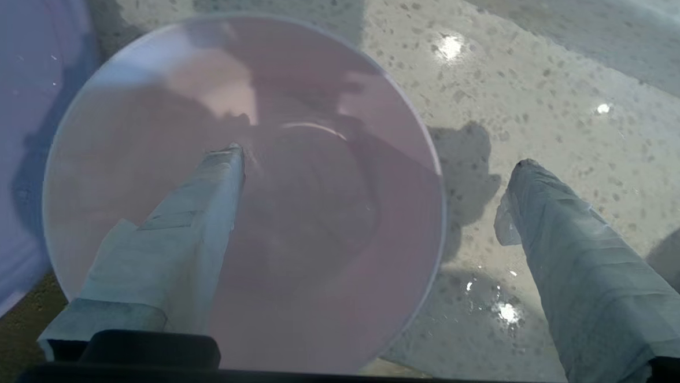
**Question:** Determine the distance from the pink bowl near x=294, y=255 to the lilac plate near x=5, y=150.
**Answer:** 123 mm

**Question:** please estimate depth for the lilac plate near x=5, y=150
**Answer:** 147 mm

**Question:** What is the depth value of the surface at x=422, y=74?
**Answer:** 158 mm

